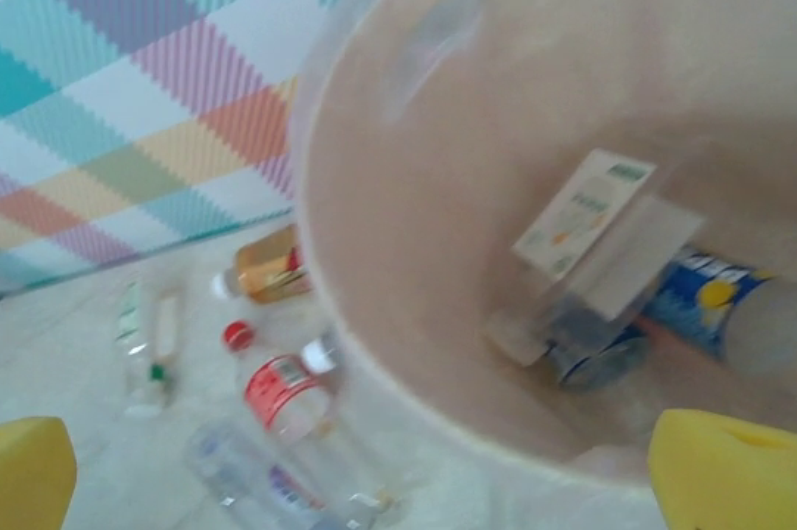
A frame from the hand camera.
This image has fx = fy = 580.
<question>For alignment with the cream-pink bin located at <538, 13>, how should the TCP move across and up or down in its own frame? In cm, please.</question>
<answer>right: 9.9 and up: 3.8</answer>
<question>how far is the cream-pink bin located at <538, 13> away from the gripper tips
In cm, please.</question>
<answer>28.4</answer>
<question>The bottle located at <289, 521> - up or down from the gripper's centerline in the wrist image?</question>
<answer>down</answer>
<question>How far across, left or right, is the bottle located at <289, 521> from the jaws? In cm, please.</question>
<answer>left: 5.0</answer>
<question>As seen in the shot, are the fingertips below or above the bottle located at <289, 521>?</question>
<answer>above</answer>
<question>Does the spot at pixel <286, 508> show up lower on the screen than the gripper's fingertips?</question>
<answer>yes</answer>
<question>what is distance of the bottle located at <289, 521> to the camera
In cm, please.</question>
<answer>45.1</answer>
